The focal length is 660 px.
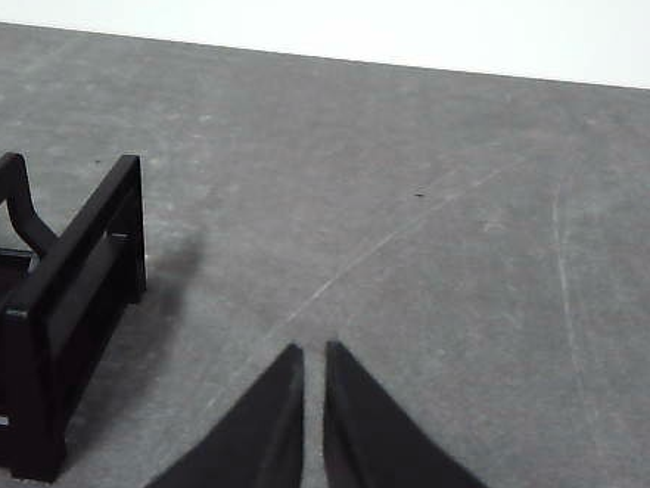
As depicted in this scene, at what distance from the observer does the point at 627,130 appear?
609 mm

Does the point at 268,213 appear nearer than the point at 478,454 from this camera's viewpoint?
No

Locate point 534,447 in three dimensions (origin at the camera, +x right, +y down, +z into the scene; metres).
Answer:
(0.088, 0.085, 0.288)

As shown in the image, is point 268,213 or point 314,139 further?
point 314,139

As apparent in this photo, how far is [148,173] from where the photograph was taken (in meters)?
0.452

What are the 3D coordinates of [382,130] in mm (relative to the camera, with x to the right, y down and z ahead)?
(48, -95, 553)

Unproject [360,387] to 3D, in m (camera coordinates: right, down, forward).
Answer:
(0.005, 0.022, 0.102)

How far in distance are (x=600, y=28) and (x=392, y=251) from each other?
1.405ft

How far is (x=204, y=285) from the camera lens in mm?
355

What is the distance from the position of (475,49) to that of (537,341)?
43.2cm

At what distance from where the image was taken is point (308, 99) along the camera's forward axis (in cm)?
59.9

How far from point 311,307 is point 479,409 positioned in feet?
0.319

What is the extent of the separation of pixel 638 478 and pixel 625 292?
0.137 metres

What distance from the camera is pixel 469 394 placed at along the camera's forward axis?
309 millimetres

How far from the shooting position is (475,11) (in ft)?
2.197

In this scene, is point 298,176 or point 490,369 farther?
point 298,176

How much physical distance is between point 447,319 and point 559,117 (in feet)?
1.144

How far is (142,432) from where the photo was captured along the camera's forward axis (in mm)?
272

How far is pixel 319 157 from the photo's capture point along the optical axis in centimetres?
49.9

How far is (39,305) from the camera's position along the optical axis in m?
0.217

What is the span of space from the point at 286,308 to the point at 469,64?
0.454 m

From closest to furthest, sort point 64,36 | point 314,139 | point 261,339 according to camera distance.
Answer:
1. point 261,339
2. point 314,139
3. point 64,36

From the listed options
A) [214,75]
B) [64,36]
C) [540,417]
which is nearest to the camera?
[540,417]
